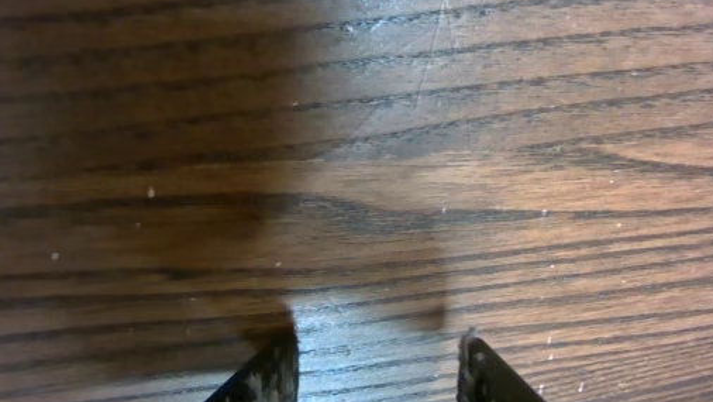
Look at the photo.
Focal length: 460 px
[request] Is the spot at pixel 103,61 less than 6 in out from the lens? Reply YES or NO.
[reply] YES.
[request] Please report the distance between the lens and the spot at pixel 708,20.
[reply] 9.2 cm, roughly.
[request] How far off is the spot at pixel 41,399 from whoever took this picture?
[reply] Maybe 9.0 cm.
